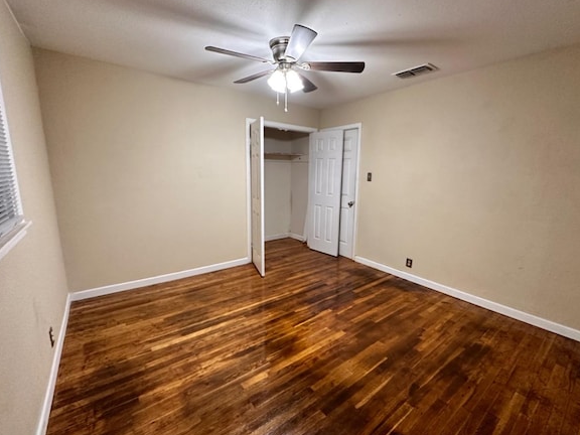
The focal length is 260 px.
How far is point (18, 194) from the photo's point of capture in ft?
5.22

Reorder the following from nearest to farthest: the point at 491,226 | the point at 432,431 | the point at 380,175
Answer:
the point at 432,431, the point at 491,226, the point at 380,175

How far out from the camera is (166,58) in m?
2.56

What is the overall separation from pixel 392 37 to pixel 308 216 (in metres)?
3.23

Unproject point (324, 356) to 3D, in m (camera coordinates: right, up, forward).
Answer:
(0.28, -1.09, 2.04)

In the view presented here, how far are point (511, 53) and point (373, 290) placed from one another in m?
2.71

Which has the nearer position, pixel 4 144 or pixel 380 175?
pixel 4 144

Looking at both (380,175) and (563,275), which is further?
(380,175)

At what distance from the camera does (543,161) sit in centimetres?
227

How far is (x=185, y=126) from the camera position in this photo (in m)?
3.25

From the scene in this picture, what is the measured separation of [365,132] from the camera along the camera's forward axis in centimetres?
381

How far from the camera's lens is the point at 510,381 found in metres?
1.79

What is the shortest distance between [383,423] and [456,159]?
8.74 feet

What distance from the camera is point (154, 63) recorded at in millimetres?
2702

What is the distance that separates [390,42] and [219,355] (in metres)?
2.88

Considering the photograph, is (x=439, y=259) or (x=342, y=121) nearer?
(x=439, y=259)

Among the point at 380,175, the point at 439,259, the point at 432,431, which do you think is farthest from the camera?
the point at 380,175

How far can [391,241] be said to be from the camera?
12.0 ft

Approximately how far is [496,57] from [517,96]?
41 centimetres

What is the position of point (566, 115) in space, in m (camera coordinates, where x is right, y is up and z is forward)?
(2.37, 0.88, 2.12)

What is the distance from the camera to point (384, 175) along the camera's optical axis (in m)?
3.65

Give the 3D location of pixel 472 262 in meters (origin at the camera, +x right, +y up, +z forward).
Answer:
(2.05, -0.50, 2.83)

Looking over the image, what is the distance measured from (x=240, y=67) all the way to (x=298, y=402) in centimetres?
299
